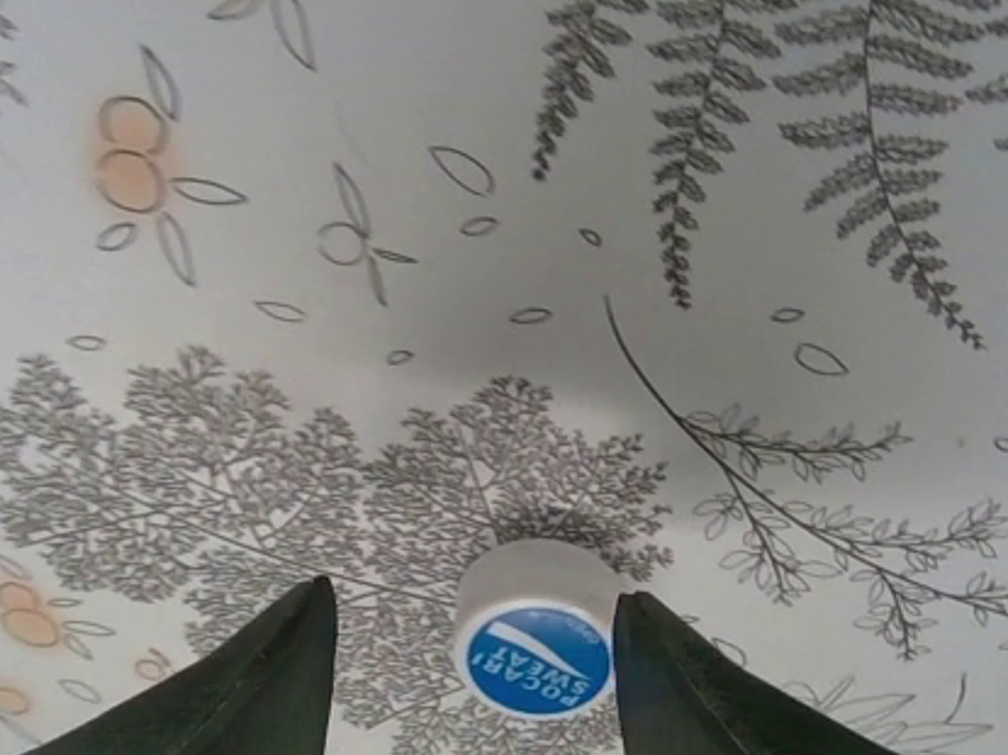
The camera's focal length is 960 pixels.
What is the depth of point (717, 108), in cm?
12.5
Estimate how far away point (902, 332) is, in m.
0.14
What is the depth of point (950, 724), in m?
0.18
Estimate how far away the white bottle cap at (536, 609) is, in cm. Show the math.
True span ~ 3.1 cm
Edge pixels: (529, 717), (542, 538)
Span in the image = sqrt((542 - 529)**2 + (717 - 538)**2) = 179 px
Depth = focal length * true span / span in the image = 960 * 3.1 / 179 = 16.6 cm
